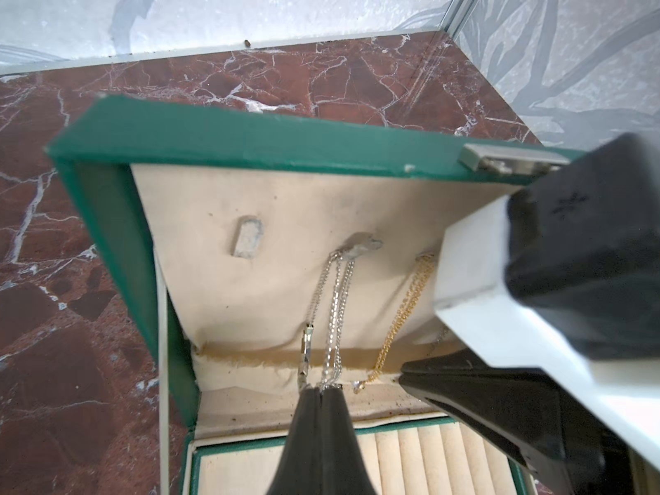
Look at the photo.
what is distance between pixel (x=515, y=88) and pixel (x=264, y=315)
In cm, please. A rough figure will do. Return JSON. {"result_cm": 66}
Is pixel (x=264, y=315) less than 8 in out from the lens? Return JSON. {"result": true}
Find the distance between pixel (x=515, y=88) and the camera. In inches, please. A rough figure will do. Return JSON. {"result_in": 22}
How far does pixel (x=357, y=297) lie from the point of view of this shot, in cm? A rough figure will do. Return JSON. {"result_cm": 14}
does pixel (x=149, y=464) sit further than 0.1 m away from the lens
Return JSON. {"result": true}
